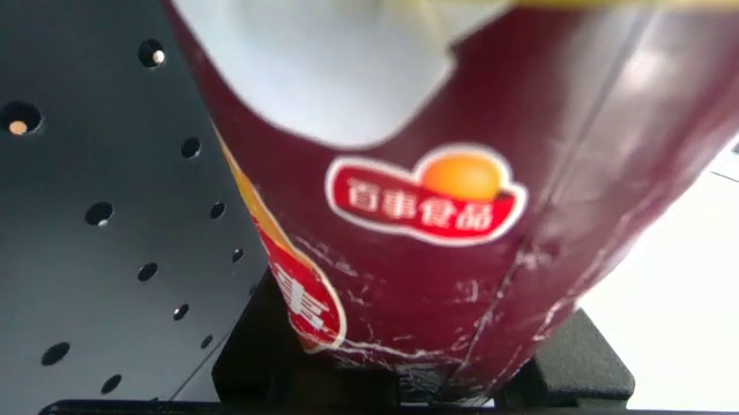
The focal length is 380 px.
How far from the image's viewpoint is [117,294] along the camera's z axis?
3.73 inches

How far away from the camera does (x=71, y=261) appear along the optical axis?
0.081m

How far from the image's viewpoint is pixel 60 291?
3.21 inches
